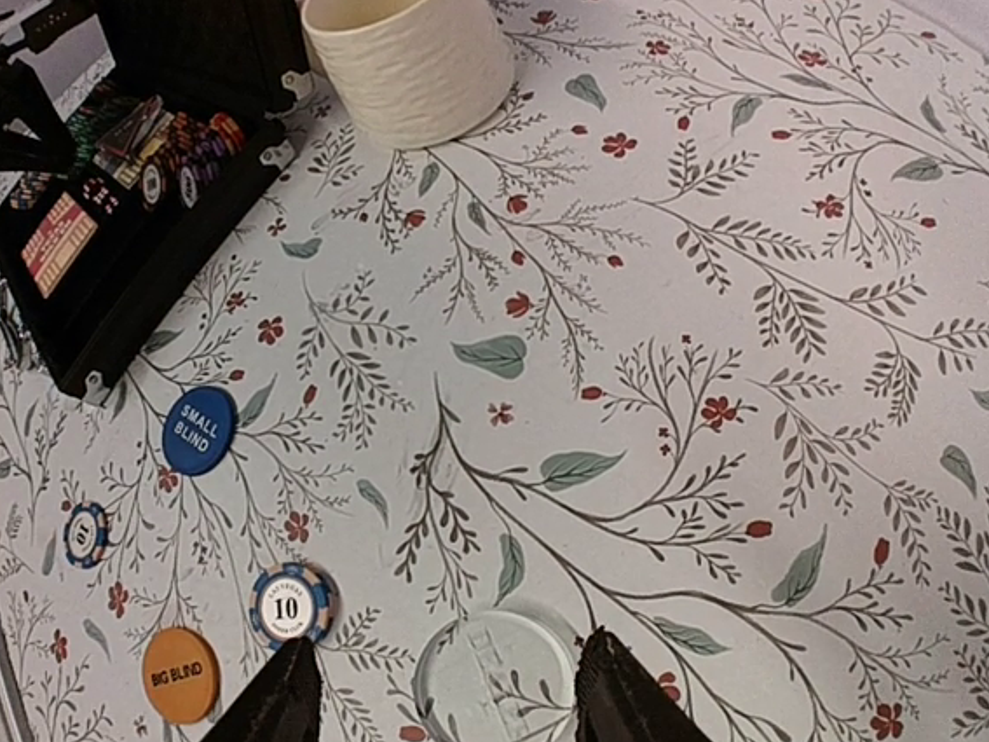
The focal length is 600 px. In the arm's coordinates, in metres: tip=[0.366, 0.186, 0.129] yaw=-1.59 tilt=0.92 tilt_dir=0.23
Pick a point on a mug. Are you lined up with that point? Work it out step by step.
Mug: pixel (405, 35)
Where the gripper would land if lowered vertically: (552, 637)
Gap right in the image ≈ -0.030 m
Gap up in the image ≈ 0.248 m
Image right, in the arm's axes = (cos(yaw), sin(yaw)) = (cos(-1.59), sin(-1.59)) = (-0.019, -1.000)
Image up, in the arm's axes = (-sin(yaw), cos(yaw)) = (1.000, -0.019)
Move = gap right · image right + gap up · image up = -0.030 · (-0.019, -1.000) + 0.248 · (1.000, -0.019) = (0.249, 0.025) m
Goal = tip + move = (0.366, 0.186) + (0.249, 0.025) = (0.615, 0.211) m
Length of the move = √(0.249² + 0.025²) = 0.250 m
Lined up (within 0.02 m)? 0.250 ≥ 0.02, so no
